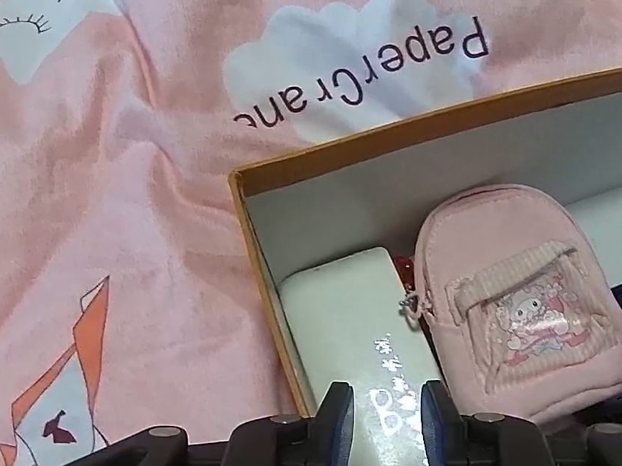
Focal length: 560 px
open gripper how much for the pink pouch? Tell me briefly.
9 cm

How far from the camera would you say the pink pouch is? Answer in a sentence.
The depth is 24 cm.

